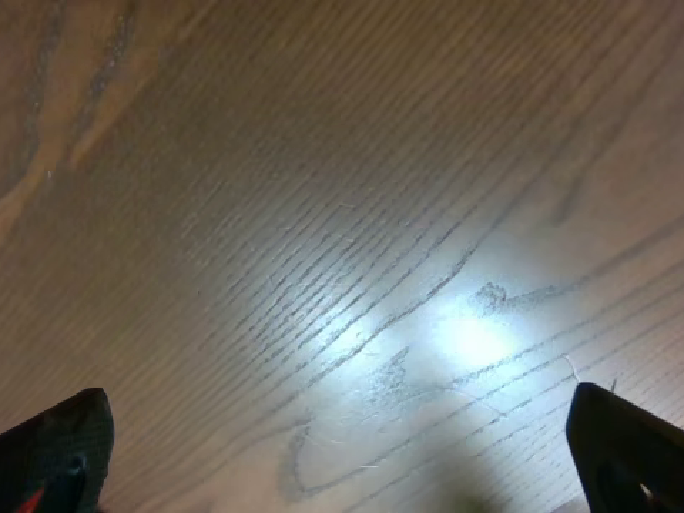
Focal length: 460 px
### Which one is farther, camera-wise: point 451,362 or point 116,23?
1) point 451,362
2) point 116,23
1

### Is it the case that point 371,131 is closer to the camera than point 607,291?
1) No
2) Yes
2

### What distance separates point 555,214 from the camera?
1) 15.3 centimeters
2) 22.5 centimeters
2

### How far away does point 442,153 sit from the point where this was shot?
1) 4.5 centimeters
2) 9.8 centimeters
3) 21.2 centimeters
3

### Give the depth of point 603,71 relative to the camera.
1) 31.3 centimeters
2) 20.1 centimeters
2

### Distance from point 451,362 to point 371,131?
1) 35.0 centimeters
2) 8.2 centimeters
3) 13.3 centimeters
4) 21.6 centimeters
3

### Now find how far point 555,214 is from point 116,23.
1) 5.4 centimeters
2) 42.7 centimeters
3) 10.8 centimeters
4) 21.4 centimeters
4

